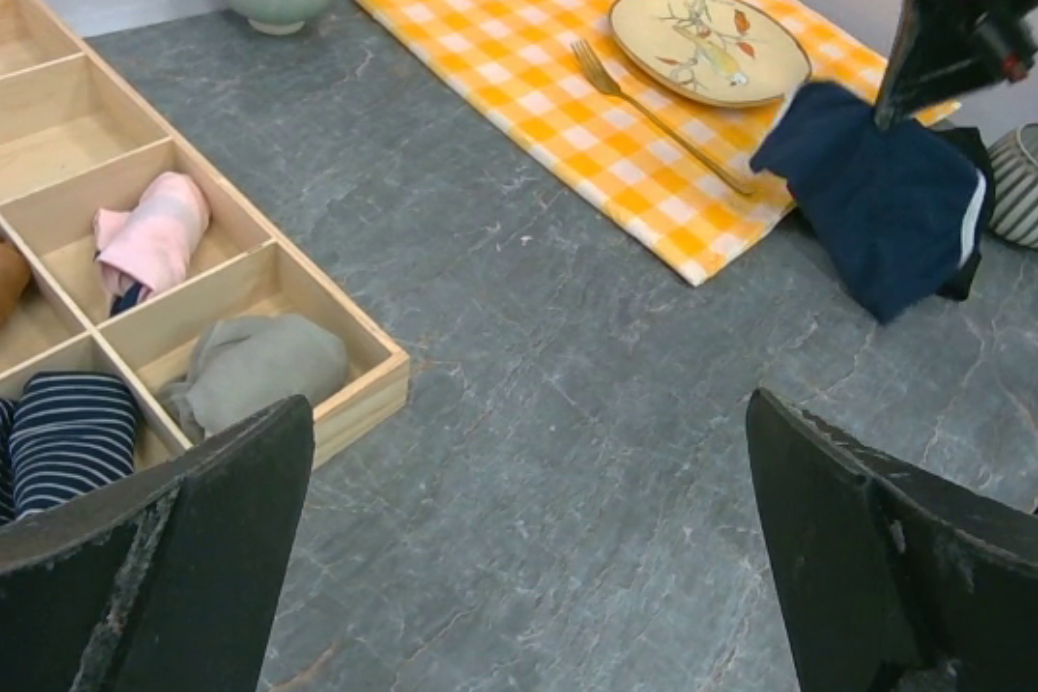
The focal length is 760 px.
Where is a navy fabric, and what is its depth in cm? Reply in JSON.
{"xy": [884, 198], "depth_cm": 52.4}
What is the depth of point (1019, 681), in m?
0.065
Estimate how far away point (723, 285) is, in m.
0.553
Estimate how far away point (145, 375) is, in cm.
41.9
